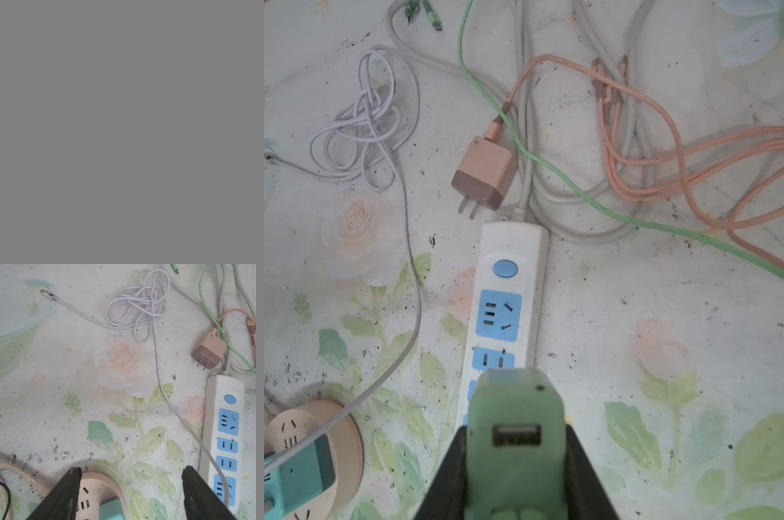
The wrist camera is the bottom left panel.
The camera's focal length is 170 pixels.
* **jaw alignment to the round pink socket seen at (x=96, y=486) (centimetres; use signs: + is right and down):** [-4.4, +11.8]
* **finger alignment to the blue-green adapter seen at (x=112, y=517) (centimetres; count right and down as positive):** [-1.8, +10.1]
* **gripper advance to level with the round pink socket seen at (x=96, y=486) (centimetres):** 7.3
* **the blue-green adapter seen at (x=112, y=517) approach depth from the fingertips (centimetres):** 3.2
